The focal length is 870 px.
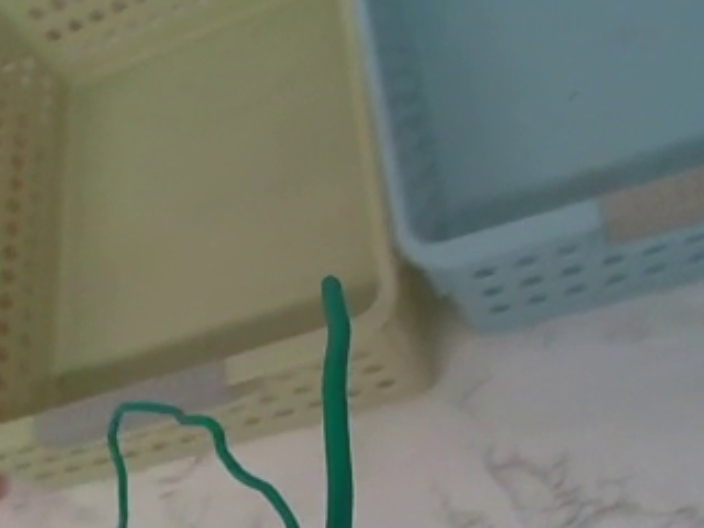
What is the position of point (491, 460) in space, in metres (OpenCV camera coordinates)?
(0.054, 0.077, 0.334)

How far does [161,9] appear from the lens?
0.510m

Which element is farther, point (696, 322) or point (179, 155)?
point (179, 155)

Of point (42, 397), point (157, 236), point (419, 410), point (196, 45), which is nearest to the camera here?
point (419, 410)

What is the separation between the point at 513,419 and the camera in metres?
0.339

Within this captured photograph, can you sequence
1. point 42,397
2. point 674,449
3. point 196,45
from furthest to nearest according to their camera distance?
point 196,45 → point 42,397 → point 674,449

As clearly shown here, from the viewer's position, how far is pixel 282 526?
1.148 feet

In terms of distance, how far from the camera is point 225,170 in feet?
1.504

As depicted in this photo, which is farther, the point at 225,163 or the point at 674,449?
the point at 225,163

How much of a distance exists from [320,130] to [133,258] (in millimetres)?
117

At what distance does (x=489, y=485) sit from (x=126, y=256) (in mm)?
229

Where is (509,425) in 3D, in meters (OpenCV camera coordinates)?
(0.062, 0.064, 0.339)

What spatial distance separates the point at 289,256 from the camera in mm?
415

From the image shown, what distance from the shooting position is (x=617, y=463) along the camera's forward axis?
317 millimetres

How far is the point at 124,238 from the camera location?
0.460 m

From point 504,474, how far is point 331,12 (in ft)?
0.914

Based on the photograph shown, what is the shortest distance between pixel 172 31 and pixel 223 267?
17.2cm

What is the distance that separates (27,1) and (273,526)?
0.331 meters

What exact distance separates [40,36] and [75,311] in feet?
0.571

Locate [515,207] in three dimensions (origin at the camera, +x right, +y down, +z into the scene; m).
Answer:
(0.071, -0.024, 0.384)

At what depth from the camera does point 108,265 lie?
0.455 m

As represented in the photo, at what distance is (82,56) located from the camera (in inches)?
20.73

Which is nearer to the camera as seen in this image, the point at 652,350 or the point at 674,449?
the point at 674,449
